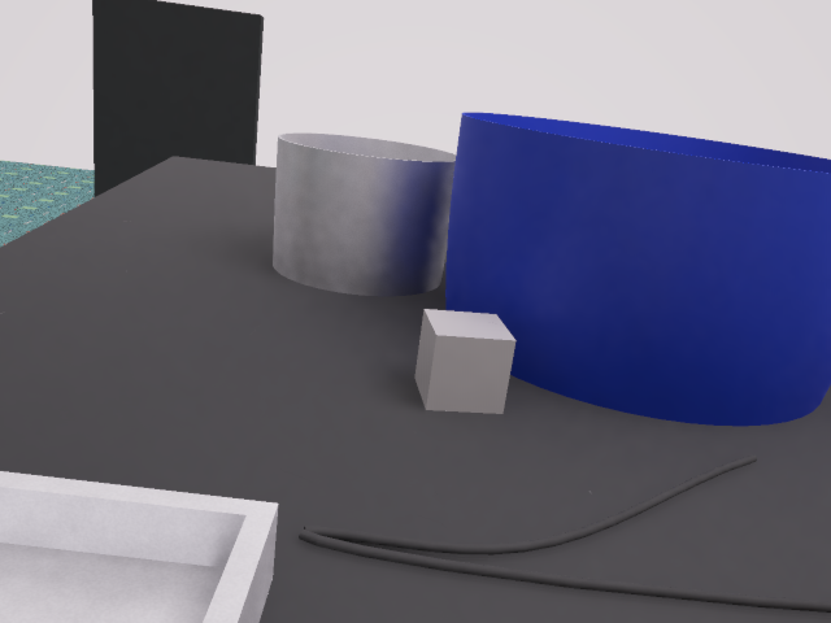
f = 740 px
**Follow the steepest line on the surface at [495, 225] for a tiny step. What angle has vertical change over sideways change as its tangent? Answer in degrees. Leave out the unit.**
88

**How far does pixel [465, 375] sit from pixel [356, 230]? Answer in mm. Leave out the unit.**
162

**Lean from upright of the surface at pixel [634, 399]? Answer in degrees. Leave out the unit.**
9

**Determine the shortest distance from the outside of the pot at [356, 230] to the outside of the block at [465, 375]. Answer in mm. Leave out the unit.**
122

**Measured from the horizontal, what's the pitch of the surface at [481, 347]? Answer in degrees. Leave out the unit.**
90

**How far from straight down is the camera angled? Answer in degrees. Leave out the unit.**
72

